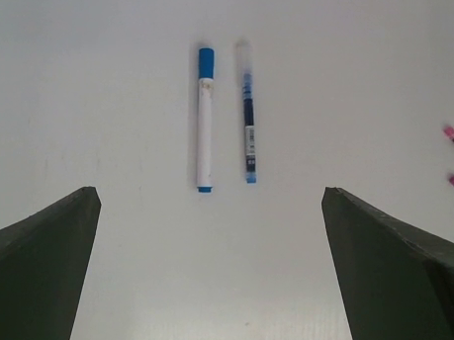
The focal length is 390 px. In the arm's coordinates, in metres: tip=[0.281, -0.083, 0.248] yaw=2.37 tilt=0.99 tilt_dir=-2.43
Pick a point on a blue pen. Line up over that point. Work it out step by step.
Blue pen: at (244, 64)
Going straight down, the gripper lands at: (182, 193)
Gap right in the image ≈ 0.065 m
Gap up in the image ≈ 0.133 m
Image right, in the arm's axes = (cos(yaw), sin(yaw)) = (cos(2.37), sin(2.37)) = (-0.717, 0.697)
Image up, in the arm's axes = (-sin(yaw), cos(yaw)) = (-0.697, -0.717)
Move = gap right × image right + gap up × image up = 0.065 × (-0.717, 0.697) + 0.133 × (-0.697, -0.717) = (-0.139, -0.050) m
Target = tip + move = (0.281, -0.083) + (-0.139, -0.050) = (0.142, -0.133) m
Length of the move = √((-0.139)² + (-0.050)²) = 0.148 m
Lined up before moving (within 0.02 m)? 0.148 ≥ 0.02, so no
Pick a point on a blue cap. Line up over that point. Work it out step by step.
Blue cap: at (207, 54)
Going straight down, the gripper lands at: (182, 193)
Gap right in the image ≈ 0.025 m
Gap up in the image ≈ 0.138 m
Image right, in the arm's axes = (cos(yaw), sin(yaw)) = (cos(2.37), sin(2.37)) = (-0.717, 0.697)
Image up, in the arm's axes = (-sin(yaw), cos(yaw)) = (-0.697, -0.717)
Move = gap right × image right + gap up × image up = 0.025 × (-0.717, 0.697) + 0.138 × (-0.697, -0.717) = (-0.114, -0.082) m
Target = tip + move = (0.281, -0.083) + (-0.114, -0.082) = (0.167, -0.165) m
Length of the move = √((-0.114)² + (-0.082)²) = 0.140 m
Lined up before moving (within 0.02 m)? 0.140 ≥ 0.02, so no
